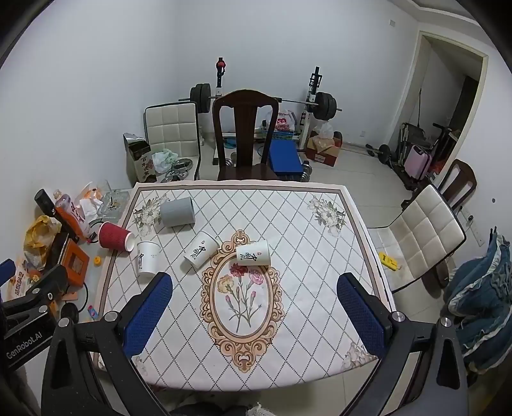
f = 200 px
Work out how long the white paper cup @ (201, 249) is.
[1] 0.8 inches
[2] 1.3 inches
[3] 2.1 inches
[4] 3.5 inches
4
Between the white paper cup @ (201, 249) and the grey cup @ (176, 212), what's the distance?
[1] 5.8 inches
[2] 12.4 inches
1
